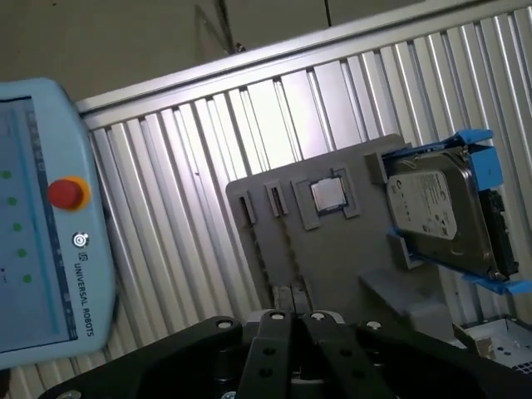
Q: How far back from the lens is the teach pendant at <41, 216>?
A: 34.3 cm
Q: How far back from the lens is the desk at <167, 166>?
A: 37.2 cm
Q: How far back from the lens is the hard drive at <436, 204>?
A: 27.1 cm
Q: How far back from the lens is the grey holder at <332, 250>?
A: 37.3 cm
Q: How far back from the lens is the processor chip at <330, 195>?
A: 35.9 cm
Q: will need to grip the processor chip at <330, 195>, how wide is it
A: 3.4 cm
